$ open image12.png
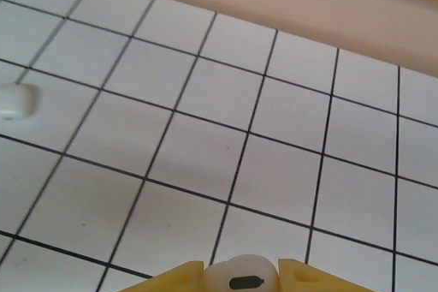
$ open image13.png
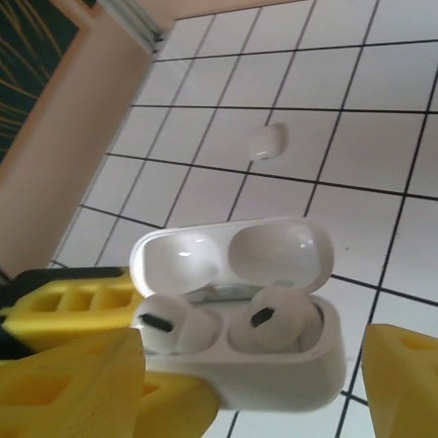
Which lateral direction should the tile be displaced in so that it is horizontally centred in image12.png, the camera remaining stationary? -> right
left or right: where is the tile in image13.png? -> right
